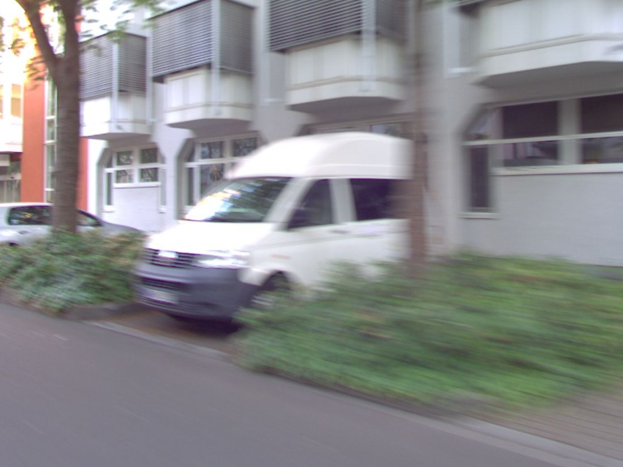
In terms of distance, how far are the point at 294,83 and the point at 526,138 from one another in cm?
495

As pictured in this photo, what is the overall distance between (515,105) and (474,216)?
7.20 feet

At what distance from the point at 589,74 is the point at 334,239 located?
5.50m

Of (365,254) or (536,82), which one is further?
(536,82)

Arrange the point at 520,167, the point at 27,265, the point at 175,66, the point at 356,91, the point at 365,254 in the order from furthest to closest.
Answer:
1. the point at 175,66
2. the point at 356,91
3. the point at 520,167
4. the point at 27,265
5. the point at 365,254

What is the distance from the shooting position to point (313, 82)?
12311 mm

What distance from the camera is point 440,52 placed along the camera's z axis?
1158cm

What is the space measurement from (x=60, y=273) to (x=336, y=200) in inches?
169

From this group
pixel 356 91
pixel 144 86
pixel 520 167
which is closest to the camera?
pixel 520 167

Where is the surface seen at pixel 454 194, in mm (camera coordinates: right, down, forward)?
(2782, -747, 11524)

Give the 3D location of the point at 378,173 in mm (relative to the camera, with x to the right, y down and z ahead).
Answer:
(960, -821, 8385)

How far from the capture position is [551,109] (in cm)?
1046

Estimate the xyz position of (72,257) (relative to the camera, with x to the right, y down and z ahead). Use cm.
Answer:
(-369, 34, 948)

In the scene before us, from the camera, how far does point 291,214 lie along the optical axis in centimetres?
843

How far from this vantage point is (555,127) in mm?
10399

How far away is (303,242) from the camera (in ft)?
23.2

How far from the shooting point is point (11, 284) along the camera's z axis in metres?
9.60

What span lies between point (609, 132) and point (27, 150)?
75.5 ft

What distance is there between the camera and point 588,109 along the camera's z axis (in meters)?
10.0

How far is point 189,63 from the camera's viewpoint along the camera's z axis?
49.2 ft

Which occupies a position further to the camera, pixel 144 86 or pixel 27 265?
pixel 144 86

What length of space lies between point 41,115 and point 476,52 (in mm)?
19429
